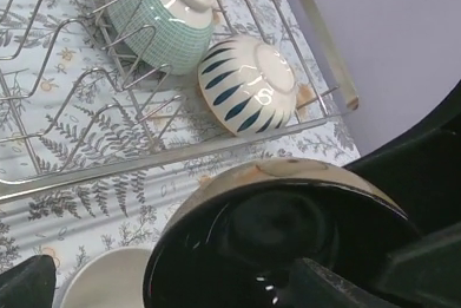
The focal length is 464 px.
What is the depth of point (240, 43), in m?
0.44
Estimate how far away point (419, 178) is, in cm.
22.6
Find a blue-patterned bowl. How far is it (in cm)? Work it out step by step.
Pixel: (250, 85)
Edges: (225, 39), (270, 128)
Span in pixels = sqrt((270 - 225)**2 + (128 - 39)**2) = 100 px
Physical span ~ 9.6 cm
Distance = focal length * physical span / span in pixels = 464 * 9.6 / 100 = 44.5 cm
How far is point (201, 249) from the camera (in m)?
0.19
